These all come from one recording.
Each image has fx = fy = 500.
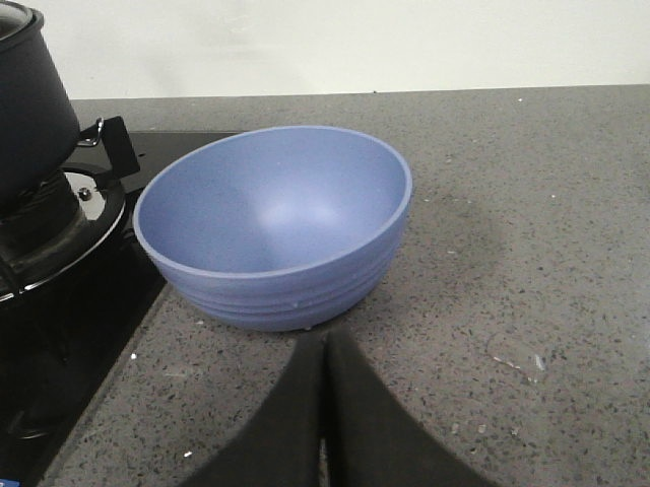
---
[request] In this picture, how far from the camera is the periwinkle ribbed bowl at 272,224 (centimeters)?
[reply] Around 33.8cm.
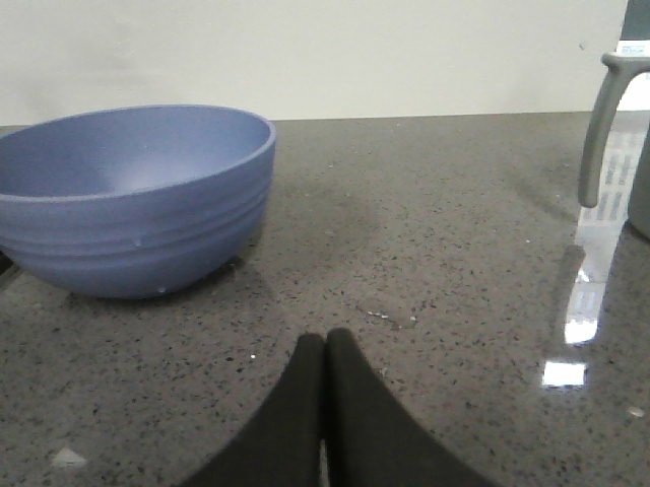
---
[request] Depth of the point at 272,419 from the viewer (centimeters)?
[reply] Around 7.8cm.
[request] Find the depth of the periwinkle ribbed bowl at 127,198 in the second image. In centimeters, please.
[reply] Around 19.1cm.
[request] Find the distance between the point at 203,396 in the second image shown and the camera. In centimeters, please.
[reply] Around 19.9cm.
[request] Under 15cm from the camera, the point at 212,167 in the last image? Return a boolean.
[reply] False
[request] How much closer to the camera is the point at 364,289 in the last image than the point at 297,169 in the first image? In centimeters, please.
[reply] 7.2cm.
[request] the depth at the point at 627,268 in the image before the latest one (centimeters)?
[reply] Around 29.8cm.
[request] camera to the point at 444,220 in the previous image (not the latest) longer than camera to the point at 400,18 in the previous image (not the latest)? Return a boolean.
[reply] False
